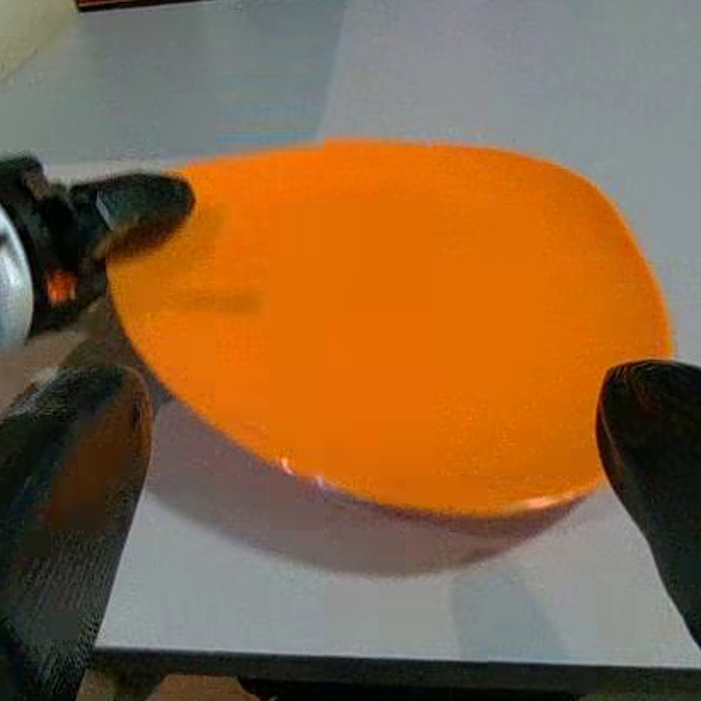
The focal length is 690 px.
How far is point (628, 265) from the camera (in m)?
0.276
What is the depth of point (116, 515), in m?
0.086
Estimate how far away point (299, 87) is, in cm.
50.9
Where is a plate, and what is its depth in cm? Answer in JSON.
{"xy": [376, 323], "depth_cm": 26.9}
